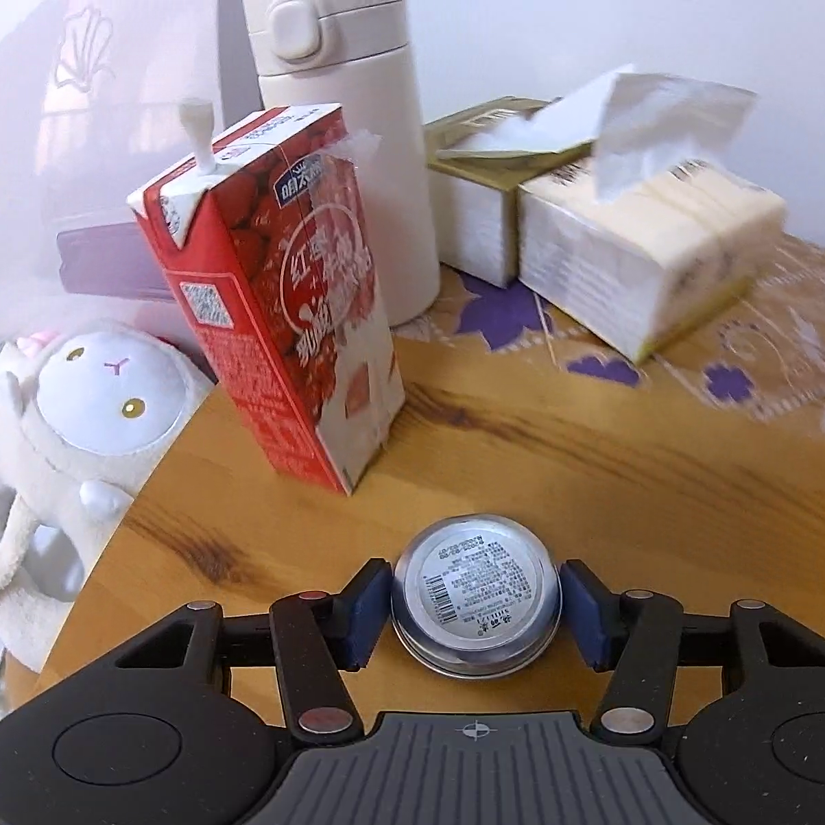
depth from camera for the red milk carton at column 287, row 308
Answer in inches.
Estimated at 5 in.
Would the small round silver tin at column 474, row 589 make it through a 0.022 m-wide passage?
No
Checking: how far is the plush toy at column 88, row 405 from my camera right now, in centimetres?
Looks like 30 cm.
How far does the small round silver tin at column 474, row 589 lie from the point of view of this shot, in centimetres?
Its depth is about 13 cm.
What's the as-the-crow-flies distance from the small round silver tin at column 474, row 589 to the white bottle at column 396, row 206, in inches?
It's about 6 in.
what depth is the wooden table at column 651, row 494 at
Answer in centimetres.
Looks like 19 cm.
